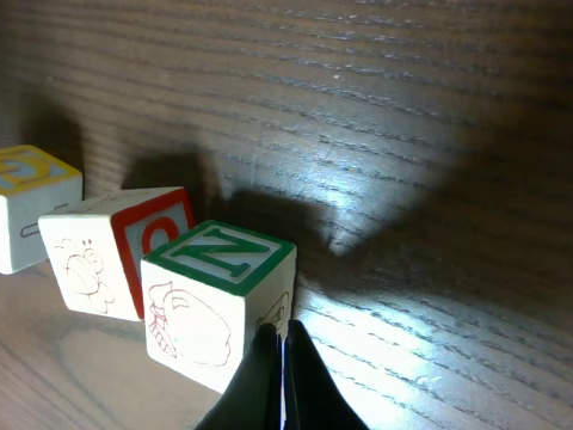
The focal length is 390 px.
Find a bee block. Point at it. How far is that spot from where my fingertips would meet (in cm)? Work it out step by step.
Where the fingertips would meet: pixel (275, 355), depth ≈ 9.5 cm
Bee block: pixel (10, 183), depth ≈ 12.1 cm
Forward = object depth - fingertip depth = 12.1 - 9.5 = 2.6 cm
Right of the fingertips ≈ -8.3 cm
Down from the fingertips ≈ -4.4 cm
Straight-line distance = √(forward² + right² + down²) = √(2.6² + (-8.3)² + (-4.4)²) = 9.7 cm
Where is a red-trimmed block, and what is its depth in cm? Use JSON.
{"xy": [100, 233], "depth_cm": 9.7}
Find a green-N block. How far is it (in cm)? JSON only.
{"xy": [225, 256], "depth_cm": 9.4}
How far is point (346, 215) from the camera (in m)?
0.094
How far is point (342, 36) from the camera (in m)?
0.082
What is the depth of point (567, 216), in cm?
7.4
